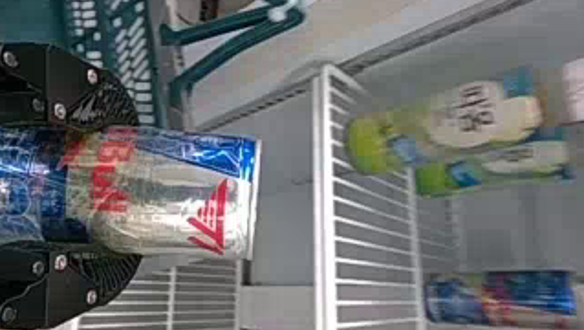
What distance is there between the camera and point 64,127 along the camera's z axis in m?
0.142

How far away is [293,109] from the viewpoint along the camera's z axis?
1.532 feet

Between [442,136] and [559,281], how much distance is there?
178 mm

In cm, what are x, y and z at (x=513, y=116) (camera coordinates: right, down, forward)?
(15.1, -3.3, 28.3)

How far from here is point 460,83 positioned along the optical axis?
1.362 ft

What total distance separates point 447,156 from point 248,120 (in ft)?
0.827

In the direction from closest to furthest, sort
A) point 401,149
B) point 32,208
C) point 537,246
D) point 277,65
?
point 32,208 < point 401,149 < point 277,65 < point 537,246

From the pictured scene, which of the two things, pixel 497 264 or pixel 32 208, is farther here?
pixel 497 264

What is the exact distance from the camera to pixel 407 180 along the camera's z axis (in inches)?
18.56

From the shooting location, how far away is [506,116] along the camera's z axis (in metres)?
0.285

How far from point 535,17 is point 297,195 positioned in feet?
1.751

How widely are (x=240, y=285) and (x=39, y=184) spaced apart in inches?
28.21

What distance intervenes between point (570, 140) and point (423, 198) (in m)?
0.199

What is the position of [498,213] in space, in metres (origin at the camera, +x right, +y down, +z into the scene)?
(0.281, 0.067, 0.556)

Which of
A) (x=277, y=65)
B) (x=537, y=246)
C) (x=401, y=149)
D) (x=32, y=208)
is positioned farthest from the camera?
(x=537, y=246)

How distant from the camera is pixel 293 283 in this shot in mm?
752

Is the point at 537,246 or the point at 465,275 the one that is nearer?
the point at 465,275

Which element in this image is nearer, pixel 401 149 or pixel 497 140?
pixel 497 140

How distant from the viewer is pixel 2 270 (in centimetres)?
10.2

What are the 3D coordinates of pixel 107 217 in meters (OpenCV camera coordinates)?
(-0.069, 0.020, 0.144)

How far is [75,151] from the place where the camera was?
0.151m

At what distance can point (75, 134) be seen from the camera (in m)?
0.154

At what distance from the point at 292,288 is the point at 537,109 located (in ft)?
1.816
